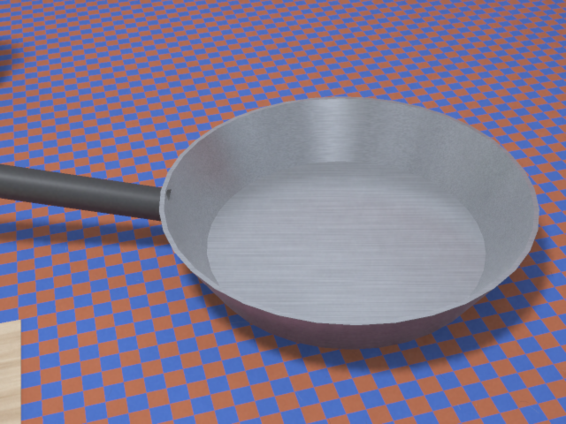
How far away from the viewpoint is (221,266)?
52.6 centimetres

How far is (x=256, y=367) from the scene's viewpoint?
462 mm

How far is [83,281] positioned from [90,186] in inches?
2.43

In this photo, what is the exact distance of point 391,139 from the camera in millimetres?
608

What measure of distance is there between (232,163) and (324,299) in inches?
5.54

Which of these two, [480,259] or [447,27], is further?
[447,27]

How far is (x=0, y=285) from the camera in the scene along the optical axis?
1.709 ft

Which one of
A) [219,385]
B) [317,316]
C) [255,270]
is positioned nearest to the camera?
[219,385]

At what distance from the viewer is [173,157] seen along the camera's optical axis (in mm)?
634

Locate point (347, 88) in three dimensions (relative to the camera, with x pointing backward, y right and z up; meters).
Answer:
(-0.715, 0.057, 0.109)

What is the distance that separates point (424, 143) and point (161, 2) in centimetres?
40.2

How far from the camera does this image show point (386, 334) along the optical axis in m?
0.45

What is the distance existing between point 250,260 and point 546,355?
0.19 m

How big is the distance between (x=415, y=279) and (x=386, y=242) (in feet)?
0.13

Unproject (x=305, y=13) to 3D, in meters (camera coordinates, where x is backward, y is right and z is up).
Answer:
(-0.841, 0.023, 0.206)

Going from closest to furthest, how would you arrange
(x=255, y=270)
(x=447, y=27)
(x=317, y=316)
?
1. (x=317, y=316)
2. (x=255, y=270)
3. (x=447, y=27)

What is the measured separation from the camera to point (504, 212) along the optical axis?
1.745ft

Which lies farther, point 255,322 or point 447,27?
point 447,27

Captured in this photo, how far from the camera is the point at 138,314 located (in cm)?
49.8

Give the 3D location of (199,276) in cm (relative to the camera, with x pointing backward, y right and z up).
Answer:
(-45.7, -4.7, -3.7)

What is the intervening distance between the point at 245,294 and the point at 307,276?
42 mm

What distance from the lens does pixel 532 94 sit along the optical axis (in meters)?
0.70
